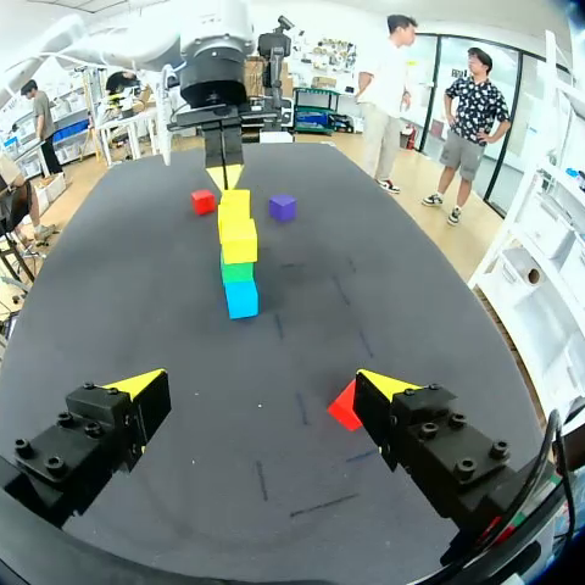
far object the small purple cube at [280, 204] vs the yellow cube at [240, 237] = The small purple cube.
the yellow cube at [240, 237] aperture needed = 3.1 cm.
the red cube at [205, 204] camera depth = 39.7 cm.
